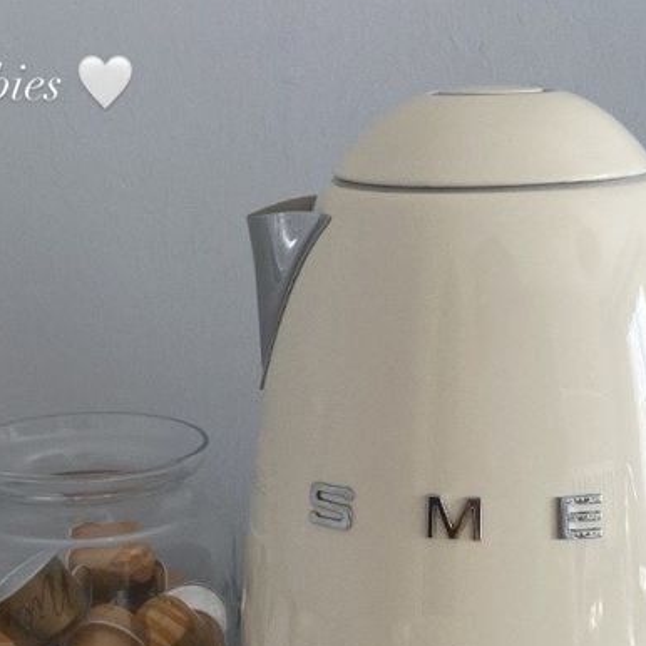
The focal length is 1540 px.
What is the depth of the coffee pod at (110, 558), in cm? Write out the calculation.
Opposite edges: (68, 564), (162, 564)
Physical span ~ 4.0 cm
Span in the image = 162 - 68 = 94 px
Depth = focal length * physical span / span in the image = 1540 * 4.0 / 94 = 65.5 cm
